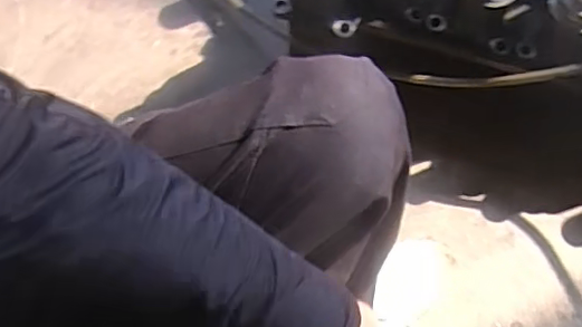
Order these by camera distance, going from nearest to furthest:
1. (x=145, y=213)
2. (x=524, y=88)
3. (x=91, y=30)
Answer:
(x=145, y=213) < (x=524, y=88) < (x=91, y=30)

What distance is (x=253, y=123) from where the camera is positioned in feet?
1.289

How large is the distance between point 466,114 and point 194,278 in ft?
1.841

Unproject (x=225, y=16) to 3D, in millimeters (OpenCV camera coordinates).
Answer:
(-95, -218, 985)

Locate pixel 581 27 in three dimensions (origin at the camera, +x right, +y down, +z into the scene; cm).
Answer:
(32.4, -15.3, 68.8)

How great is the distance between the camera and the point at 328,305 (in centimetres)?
38.2

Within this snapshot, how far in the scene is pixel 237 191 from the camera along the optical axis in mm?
402

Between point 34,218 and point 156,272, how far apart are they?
0.205 feet

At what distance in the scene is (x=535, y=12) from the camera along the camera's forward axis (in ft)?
2.541

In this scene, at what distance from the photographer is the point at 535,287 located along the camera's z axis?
2.602 feet

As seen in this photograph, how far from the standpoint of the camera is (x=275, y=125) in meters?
0.388

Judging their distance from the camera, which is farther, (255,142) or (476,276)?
(476,276)

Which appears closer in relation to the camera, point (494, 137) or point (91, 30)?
point (494, 137)

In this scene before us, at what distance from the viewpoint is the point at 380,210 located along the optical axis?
41.2 cm

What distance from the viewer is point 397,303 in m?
0.805

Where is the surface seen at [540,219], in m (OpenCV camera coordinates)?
(0.331, 0.074, 0.818)

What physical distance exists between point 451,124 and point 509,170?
4.03 inches

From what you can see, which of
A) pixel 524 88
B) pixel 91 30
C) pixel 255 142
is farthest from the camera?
pixel 91 30

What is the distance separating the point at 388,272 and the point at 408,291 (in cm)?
3.5

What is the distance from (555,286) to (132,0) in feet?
2.432

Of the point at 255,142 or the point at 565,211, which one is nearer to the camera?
the point at 255,142

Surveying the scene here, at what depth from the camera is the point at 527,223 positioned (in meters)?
0.820

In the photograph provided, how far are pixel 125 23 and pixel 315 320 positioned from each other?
0.759 metres
